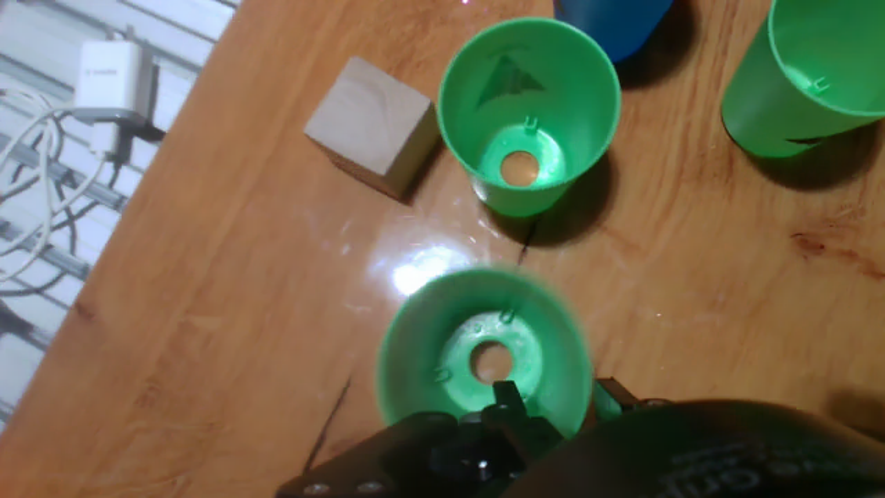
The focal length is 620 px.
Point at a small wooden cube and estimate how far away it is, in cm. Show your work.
Location: (374, 129)
Edges: (326, 98), (425, 157)
Apparent span = sqrt((425 - 326)^2 + (157 - 98)^2) = 115 px
Actual span ≈ 6.2 cm
Depth = focal length * actual span / apparent span = 620 * 6.2 / 115 = 33.4 cm
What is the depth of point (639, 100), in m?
0.353
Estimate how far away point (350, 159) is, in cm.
31.0
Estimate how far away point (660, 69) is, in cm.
35.5
